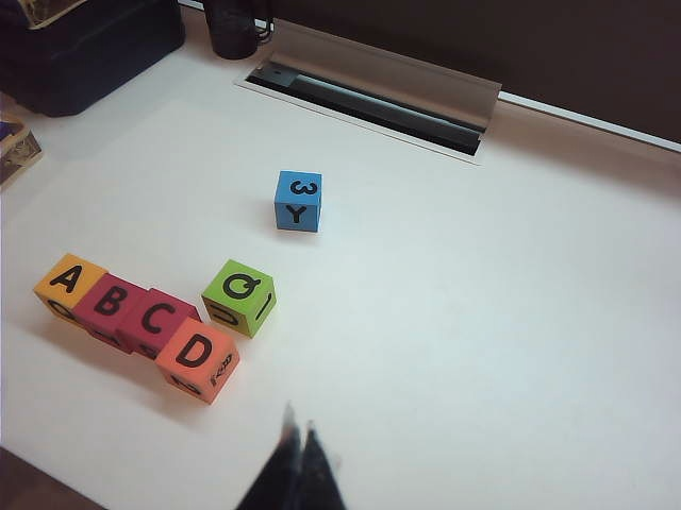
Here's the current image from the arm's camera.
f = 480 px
Test: the green block near (238, 298) width greater than 100 millimeters?
a. No b. Yes
a.
Give the depth of the blue block near (298, 201) relative to the camera.
a. 551 millimeters b. 379 millimeters
a.
What's the grasp width for the blue block near (298, 201)?
a. 94 millimeters b. 53 millimeters c. 30 millimeters
b.
